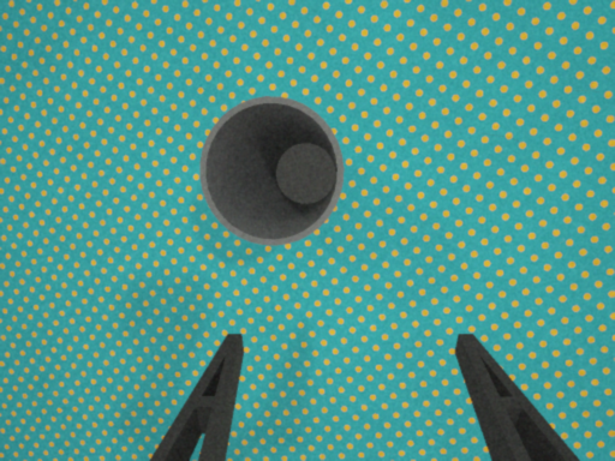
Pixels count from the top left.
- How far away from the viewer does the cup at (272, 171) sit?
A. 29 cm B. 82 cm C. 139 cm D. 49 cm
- A. 29 cm
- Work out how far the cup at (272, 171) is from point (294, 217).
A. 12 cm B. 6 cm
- B. 6 cm
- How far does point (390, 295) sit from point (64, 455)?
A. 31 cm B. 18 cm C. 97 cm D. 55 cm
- A. 31 cm
